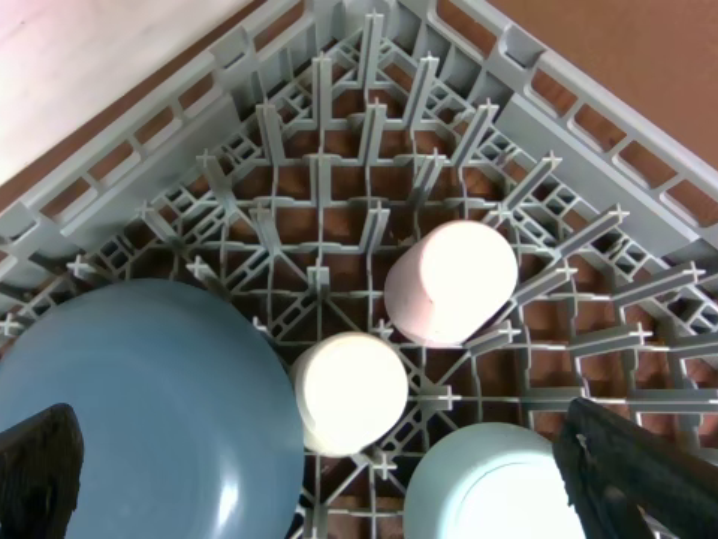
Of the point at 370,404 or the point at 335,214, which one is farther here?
the point at 335,214

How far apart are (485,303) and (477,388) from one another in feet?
0.312

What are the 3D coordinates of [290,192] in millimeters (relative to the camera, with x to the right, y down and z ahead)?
(-57, -64, 397)

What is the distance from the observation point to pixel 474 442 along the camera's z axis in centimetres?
29.1

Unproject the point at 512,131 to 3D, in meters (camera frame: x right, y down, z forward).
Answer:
(0.123, -0.113, 0.407)

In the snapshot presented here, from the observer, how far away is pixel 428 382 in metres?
0.357

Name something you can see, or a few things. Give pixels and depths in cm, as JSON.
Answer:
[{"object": "rack", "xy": [331, 195], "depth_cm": 39.6}]

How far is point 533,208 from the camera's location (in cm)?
39.9

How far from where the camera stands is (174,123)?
34.6 cm

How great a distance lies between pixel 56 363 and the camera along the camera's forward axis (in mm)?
240

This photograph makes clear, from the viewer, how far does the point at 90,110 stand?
403 mm

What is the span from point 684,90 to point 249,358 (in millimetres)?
374

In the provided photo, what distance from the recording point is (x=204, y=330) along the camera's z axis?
0.251 metres

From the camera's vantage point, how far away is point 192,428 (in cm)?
23.5

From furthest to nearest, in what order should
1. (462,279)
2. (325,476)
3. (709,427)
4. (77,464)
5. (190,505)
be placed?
(709,427)
(325,476)
(462,279)
(190,505)
(77,464)

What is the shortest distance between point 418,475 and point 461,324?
96 mm

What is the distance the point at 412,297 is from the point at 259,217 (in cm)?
11.7
